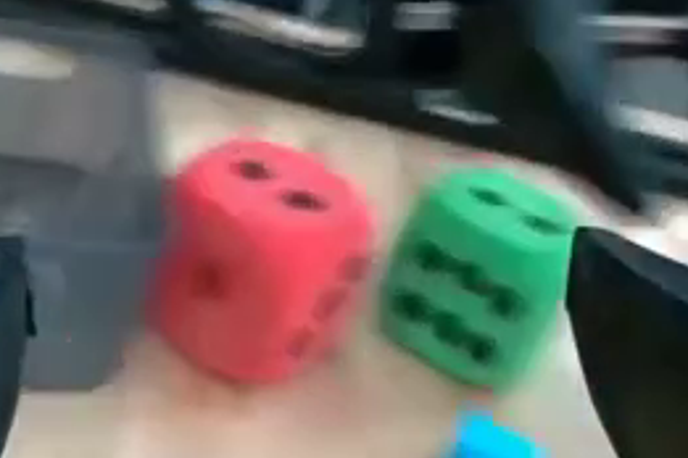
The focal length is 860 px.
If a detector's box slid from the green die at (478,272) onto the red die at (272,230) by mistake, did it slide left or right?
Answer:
left
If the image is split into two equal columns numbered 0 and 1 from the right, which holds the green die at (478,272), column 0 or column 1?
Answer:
column 0
